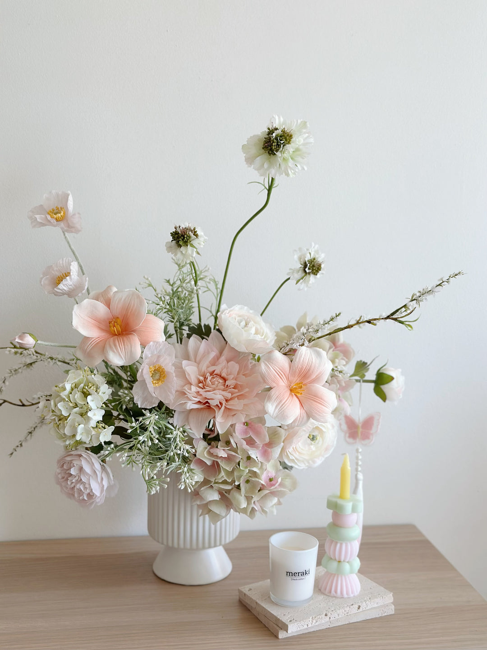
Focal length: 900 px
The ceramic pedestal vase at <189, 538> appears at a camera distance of 107.2 centimetres.
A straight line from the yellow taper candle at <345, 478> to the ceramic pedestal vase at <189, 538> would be 19.9 centimetres long.
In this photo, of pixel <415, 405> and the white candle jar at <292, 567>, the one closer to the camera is the white candle jar at <292, 567>.
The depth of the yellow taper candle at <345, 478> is 107.8 centimetres.
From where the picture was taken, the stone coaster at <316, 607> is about 103.0 centimetres away.
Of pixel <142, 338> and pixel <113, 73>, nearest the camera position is pixel <142, 338>.
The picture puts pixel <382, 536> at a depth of 125.5 centimetres.
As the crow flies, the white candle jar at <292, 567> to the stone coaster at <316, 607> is 6.1 centimetres.
